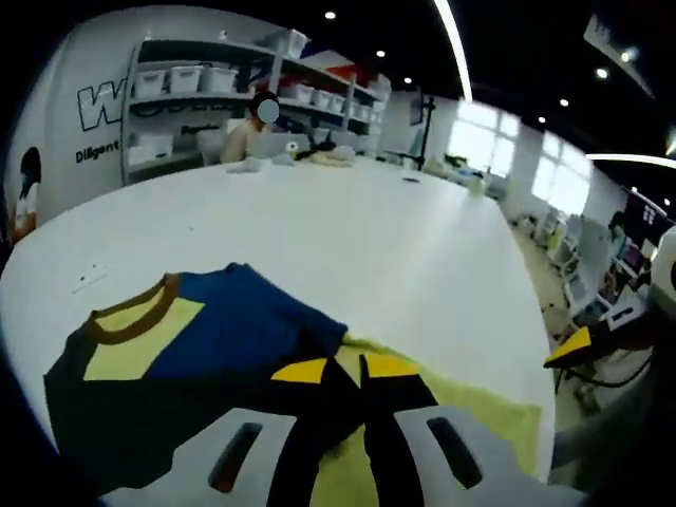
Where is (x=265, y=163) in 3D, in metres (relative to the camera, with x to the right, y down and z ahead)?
(-0.353, -0.410, 0.928)

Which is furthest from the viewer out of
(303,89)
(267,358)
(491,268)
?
(303,89)

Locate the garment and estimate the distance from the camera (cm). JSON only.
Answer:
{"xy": [202, 338], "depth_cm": 15.9}

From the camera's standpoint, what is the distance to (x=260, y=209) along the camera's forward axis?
17.32 inches

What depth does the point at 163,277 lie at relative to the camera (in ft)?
0.674

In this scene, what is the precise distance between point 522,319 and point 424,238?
257 mm

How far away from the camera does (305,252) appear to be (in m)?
0.322

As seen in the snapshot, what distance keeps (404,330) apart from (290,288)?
0.133 metres

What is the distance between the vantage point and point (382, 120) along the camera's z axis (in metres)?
4.666

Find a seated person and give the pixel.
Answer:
[252, 132]

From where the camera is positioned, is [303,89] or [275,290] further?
[303,89]

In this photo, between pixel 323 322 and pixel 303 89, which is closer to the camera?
pixel 323 322

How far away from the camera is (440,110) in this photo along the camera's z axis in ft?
14.359

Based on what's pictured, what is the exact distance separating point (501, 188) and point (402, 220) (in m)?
5.505

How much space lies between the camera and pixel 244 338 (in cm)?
17.2

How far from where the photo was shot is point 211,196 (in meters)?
0.473

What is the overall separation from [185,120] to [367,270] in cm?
263.3

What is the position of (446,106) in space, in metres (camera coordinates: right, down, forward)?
(2.568, -3.646, 4.271)

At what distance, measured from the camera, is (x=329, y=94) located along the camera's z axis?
2585mm
